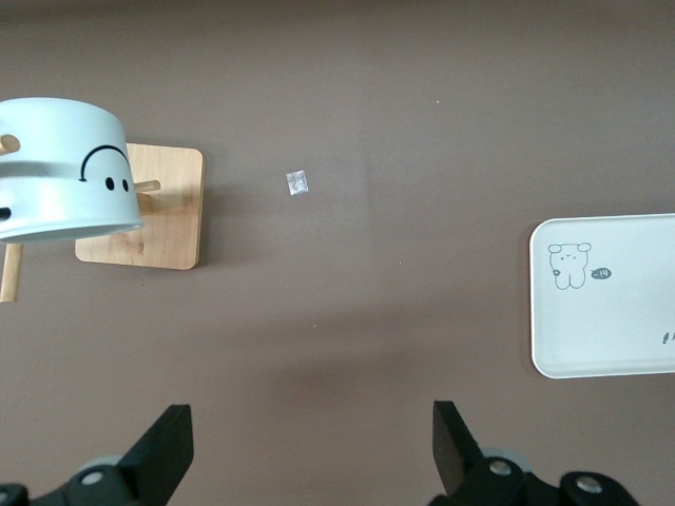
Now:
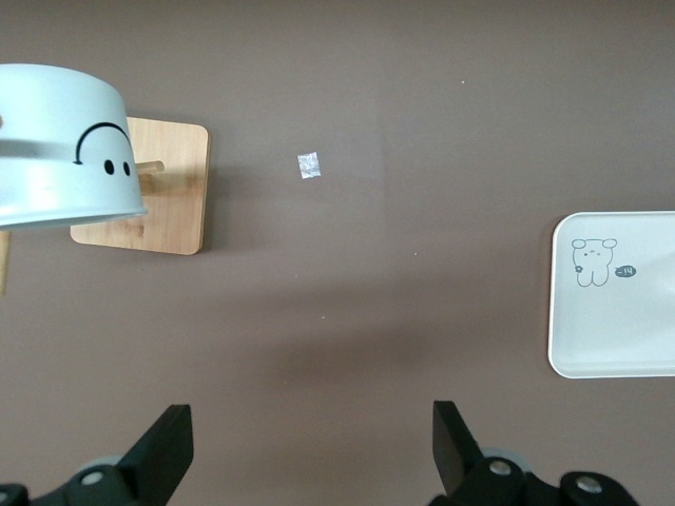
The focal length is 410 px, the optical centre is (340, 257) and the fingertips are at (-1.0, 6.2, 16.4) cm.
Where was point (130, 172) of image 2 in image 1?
[128, 188]
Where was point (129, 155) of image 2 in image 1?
[127, 173]
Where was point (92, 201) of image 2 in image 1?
[95, 213]
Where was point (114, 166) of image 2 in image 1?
[114, 182]
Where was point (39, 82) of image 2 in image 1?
[50, 112]
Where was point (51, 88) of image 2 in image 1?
[60, 116]
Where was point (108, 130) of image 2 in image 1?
[109, 151]
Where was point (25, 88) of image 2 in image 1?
[39, 117]
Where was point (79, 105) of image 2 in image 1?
[84, 131]
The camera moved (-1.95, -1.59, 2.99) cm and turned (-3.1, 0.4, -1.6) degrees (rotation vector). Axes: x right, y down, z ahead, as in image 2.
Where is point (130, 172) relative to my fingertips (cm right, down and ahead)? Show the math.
Same point in image 1: (128, 188)
Lens distortion: small
Corrected for the turn = (128, 188) rotated by (3.1, -0.4, 1.6) degrees = (124, 159)
Parallax in y = 159 − 172 = -13 px
Pixels from centre = 159 − 257 = -98 px
Depth = (focal length × move down − pixels from centre × move ahead) ÷ parallax = (410 × (-1.59) − (-98) × 2.99) ÷ (-13) = (-651.9 − (-293.02)) ÷ (-13) = -358.88 ÷ (-13) = 27.6 cm
Right of the camera ≈ -14.3 cm
Down from the camera ≈ -5.8 cm
From the fingertips = (right, down, depth) − fingertips = (-14.3, -5.8, 27.6) − (-1.0, 6.2, 16.4) = (-13.3, -12.0, 11.2) cm
Would closing now pinch that exact spot? no
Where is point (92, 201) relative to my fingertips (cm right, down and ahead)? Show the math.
Same point in image 1: (95, 213)
Lens distortion: small
Corrected for the turn = (95, 213) rotated by (3.1, -0.4, 1.6) degrees = (91, 183)
Parallax in y = 183 − 201 = -18 px
Pixels from centre = 183 − 257 = -74 px
Depth = (focal length × move down − pixels from centre × move ahead) ÷ parallax = (410 × (-1.59) − (-74) × 2.99) ÷ (-18) = (-651.9 − (-221.26)) ÷ (-18) = -430.64 ÷ (-18) = 23.9 cm
Right of the camera = (x − centre x) × depth ÷ focal length = (92 − 340) × 23.9 ÷ 410 = -14.5 cm
Down from the camera = (y − centre y) × depth ÷ focal length = (201 − 257) × 23.9 ÷ 410 = -3.3 cm
From the fingertips = (right, down, depth) − fingertips = (-14.5, -3.3, 23.9) − (-1.0, 6.2, 16.4) = (-13.5, -9.5, 7.5) cm
Would closing now pinch that exact spot? no
